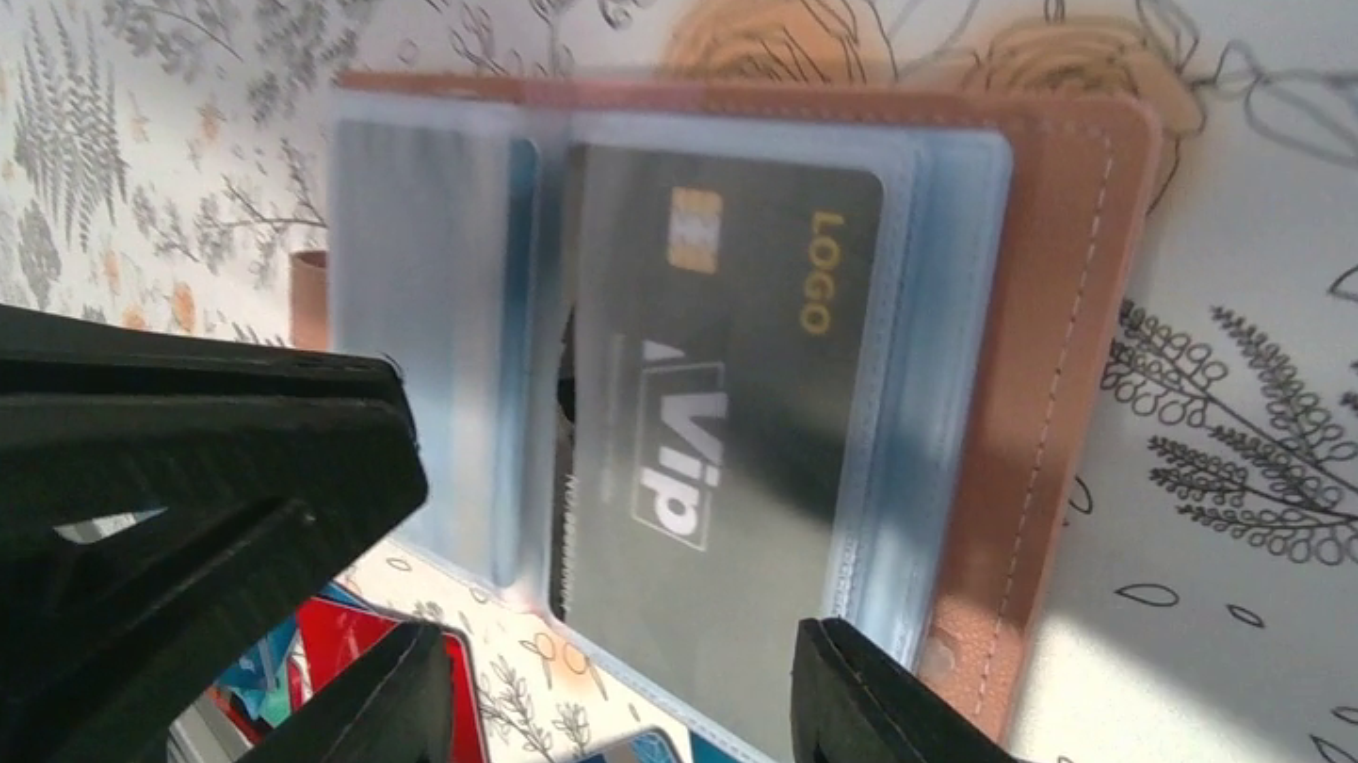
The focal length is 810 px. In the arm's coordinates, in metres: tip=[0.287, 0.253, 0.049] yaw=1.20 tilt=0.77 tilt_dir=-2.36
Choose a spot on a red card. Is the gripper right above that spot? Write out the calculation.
Red card: pixel (343, 630)
Spot straight below the gripper: (766, 586)
Error right in the picture ≈ -0.146 m
Error up in the picture ≈ -0.058 m
Picture right, in the arm's axes = (cos(yaw), sin(yaw)) = (cos(1.20), sin(1.20)) = (0.362, 0.932)
Picture up, in the arm's axes = (-sin(yaw), cos(yaw)) = (-0.932, 0.362)
Move = error right × picture right + error up × picture up = -0.146 × (0.362, 0.932) + (-0.058) × (-0.932, 0.362) = (0.001, -0.157) m
Target = tip + move = (0.287, 0.253) + (0.001, -0.157) = (0.288, 0.096) m
Length of the move = √(0.001² + (-0.157)²) = 0.157 m
Lined up (within 0.02 m)? 0.157 ≥ 0.02, so no
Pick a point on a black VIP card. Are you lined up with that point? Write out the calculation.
Black VIP card: pixel (726, 243)
Spot straight below the gripper: (766, 586)
Error right in the picture ≈ -0.005 m
Error up in the picture ≈ 0.049 m
Picture right, in the arm's axes = (cos(yaw), sin(yaw)) = (cos(1.20), sin(1.20)) = (0.362, 0.932)
Picture up, in the arm's axes = (-sin(yaw), cos(yaw)) = (-0.932, 0.362)
Move = error right × picture right + error up × picture up = -0.005 × (0.362, 0.932) + 0.049 × (-0.932, 0.362) = (-0.047, 0.013) m
Target = tip + move = (0.287, 0.253) + (-0.047, 0.013) = (0.240, 0.266) m
Length of the move = √((-0.047)² + 0.013²) = 0.049 m
Lined up (within 0.02 m)? 0.049 ≥ 0.02, so no
